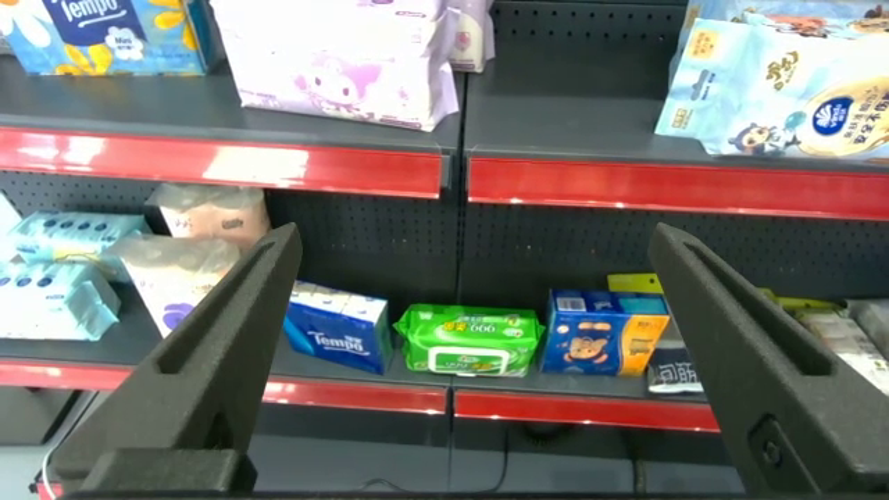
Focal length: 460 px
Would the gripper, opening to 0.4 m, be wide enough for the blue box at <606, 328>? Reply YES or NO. YES
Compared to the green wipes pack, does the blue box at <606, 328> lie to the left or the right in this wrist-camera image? right
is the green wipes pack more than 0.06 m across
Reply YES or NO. YES
